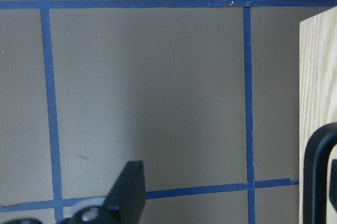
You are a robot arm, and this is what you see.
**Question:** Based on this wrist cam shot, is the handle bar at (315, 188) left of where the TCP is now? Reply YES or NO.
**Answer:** NO

